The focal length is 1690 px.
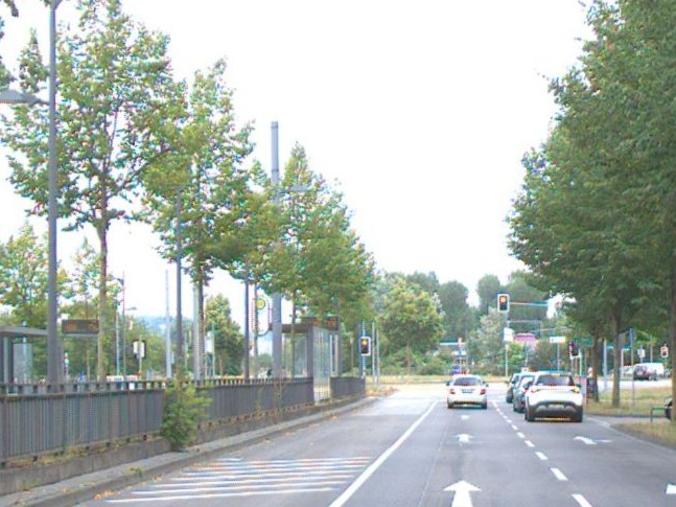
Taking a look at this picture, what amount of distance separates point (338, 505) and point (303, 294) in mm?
37346

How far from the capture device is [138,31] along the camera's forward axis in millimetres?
27992

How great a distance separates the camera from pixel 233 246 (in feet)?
123

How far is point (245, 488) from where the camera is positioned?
22.7m

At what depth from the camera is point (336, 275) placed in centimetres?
5706

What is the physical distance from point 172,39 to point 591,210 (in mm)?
18874

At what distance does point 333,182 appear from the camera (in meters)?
68.3

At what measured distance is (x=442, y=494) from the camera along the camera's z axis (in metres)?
21.5

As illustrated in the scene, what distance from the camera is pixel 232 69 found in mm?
38515

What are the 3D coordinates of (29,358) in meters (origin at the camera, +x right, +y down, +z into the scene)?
(-12.01, 3.94, 67.08)

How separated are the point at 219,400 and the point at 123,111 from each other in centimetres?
1023

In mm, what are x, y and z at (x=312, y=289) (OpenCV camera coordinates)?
(-854, 1210, 59395)

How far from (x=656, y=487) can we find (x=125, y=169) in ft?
34.3

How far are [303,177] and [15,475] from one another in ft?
128

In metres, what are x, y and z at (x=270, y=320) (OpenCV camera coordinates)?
(-2.09, 2.00, 52.71)

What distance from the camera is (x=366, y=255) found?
68.1m

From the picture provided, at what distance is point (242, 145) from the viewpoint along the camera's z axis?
3782cm
